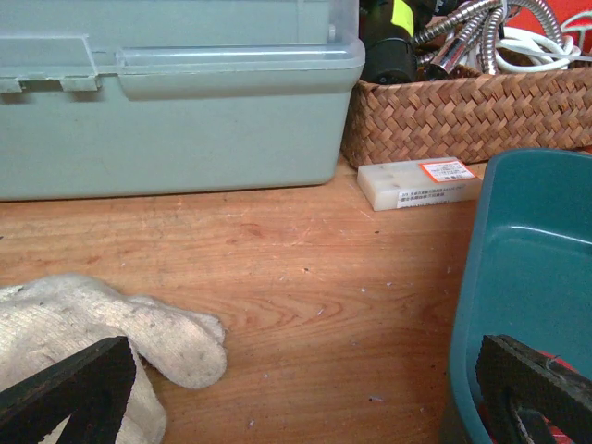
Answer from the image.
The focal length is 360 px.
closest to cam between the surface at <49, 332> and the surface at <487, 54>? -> surface at <49, 332>
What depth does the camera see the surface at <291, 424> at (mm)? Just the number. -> 167
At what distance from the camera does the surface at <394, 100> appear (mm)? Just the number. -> 297
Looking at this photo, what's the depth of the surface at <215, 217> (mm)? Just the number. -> 291
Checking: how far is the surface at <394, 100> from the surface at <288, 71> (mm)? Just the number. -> 101
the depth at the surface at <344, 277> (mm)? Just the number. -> 242
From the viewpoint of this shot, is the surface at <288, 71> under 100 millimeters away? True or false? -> False
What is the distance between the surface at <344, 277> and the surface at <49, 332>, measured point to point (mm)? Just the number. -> 164
